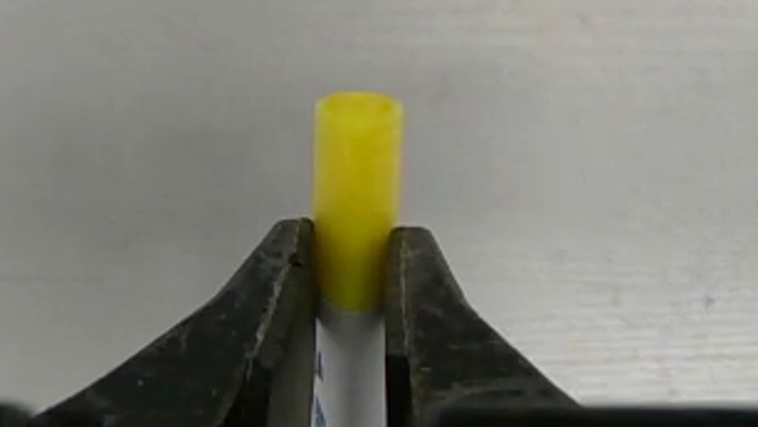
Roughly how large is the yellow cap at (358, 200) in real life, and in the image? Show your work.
Actual size ≈ 3.2 cm
Edges: (358, 95), (358, 309)
Apparent size = 309 − 95 = 214 px
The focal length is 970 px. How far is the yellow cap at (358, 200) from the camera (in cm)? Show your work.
Depth = focal length × actual size ÷ apparent size = 970 × 3.2 ÷ 214 = 14.5 cm
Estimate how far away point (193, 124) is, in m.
0.251
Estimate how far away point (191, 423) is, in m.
0.075
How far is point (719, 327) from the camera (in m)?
0.247
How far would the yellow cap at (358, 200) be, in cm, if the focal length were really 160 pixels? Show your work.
Depth = focal length × actual size ÷ apparent size = 160 × 3.2 ÷ 214 = 2.4 cm
